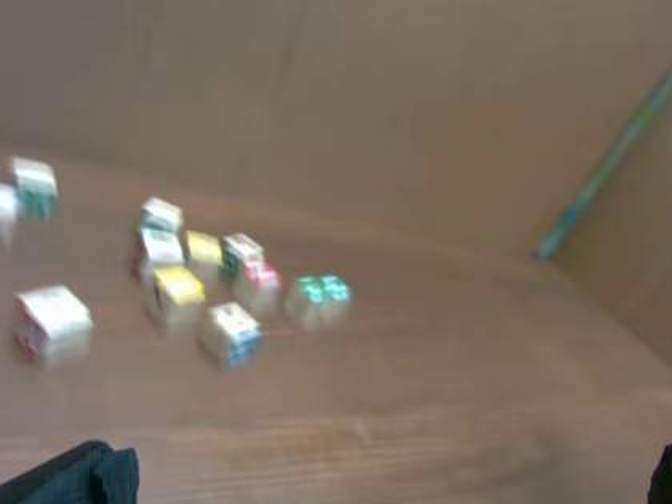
Is the measured width of the pale picture cube at x=53, y=322 below 6.2 centimeters? Answer in JSON.
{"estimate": true}
Horizontally speaking, does the pale picture cube at x=53, y=322 need to move left or right to be in the middle of the image? Answer in JSON.
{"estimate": "right"}
